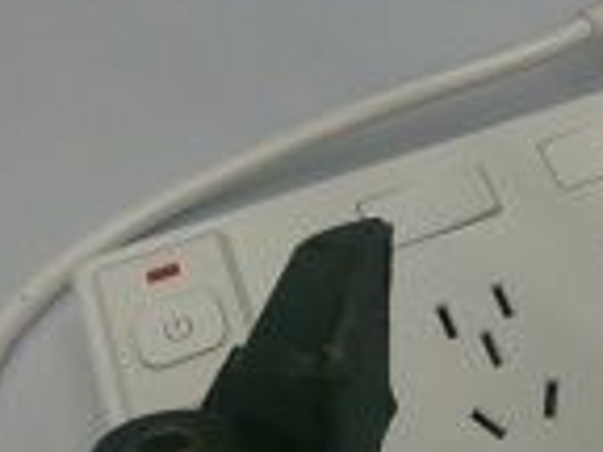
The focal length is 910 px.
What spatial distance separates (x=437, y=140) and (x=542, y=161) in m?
0.04

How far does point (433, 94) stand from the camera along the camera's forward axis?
0.22m

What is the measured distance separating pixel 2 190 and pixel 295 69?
0.08 m

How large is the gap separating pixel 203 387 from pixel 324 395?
11.4 cm

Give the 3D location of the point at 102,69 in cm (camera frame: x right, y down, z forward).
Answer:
(-5.2, -4.2, 26.0)

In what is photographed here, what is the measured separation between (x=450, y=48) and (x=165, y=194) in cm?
8.8

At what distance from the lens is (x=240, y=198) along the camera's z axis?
23.6 cm

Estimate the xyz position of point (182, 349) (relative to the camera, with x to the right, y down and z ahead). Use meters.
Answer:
(-0.023, 0.025, 0.189)

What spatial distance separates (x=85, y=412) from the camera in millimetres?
214

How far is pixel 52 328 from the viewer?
0.735 ft

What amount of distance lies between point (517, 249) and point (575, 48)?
0.06 m

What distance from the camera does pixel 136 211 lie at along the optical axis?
227 mm

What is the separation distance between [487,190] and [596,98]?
3.8 cm

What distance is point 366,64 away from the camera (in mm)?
252

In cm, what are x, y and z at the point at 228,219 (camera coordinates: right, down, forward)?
(-1.5, -0.1, 20.4)

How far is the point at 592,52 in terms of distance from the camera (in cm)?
24.5

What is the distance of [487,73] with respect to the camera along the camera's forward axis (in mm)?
222

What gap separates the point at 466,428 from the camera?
0.576 feet
